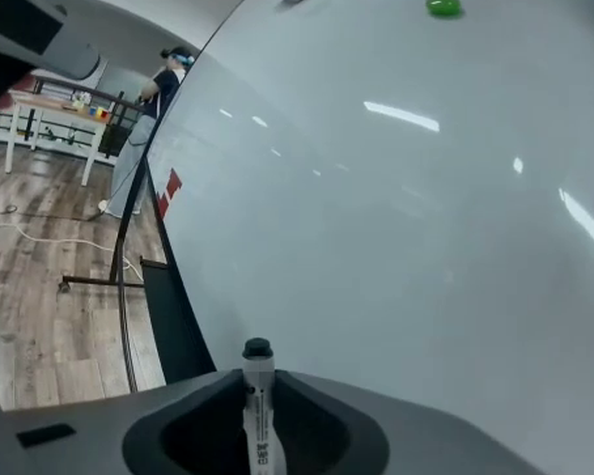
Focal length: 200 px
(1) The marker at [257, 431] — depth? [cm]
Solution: 7.8 centimetres
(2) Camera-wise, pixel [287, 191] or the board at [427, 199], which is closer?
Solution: the board at [427, 199]
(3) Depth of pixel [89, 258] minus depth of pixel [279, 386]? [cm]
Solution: 104.0 centimetres
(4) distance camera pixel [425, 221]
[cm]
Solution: 9.6 centimetres
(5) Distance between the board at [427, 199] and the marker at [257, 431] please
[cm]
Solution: 15.6 centimetres
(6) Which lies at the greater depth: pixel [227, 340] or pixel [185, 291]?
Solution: pixel [185, 291]
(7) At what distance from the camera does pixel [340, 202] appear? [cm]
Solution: 12.6 centimetres
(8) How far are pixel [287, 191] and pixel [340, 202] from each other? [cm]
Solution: 4.6 centimetres
